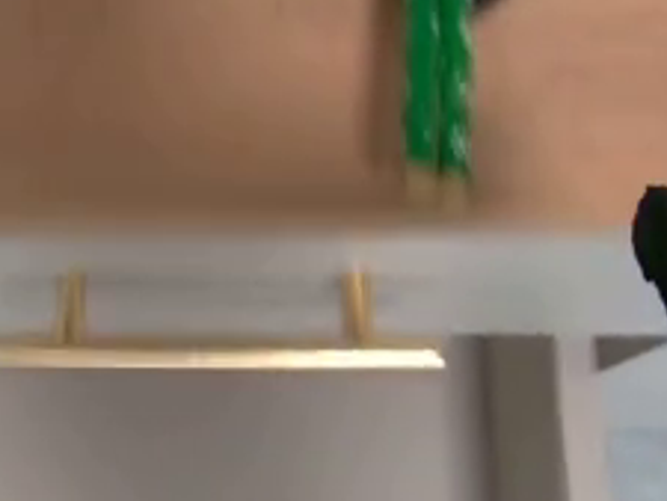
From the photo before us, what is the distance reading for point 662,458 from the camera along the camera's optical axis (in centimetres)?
93.5

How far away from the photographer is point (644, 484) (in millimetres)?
935

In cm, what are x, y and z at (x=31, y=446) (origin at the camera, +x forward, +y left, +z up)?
(55.4, 17.7, -11.5)

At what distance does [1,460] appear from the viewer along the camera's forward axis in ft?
1.807

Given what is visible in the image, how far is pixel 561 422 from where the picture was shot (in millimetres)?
447

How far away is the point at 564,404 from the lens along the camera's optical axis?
448 millimetres

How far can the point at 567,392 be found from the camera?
450mm

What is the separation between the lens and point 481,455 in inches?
22.11

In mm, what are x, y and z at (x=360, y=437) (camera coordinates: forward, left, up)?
(565, -13, -106)

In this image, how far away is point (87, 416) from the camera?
0.559m

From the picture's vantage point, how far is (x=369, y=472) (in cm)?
56.1
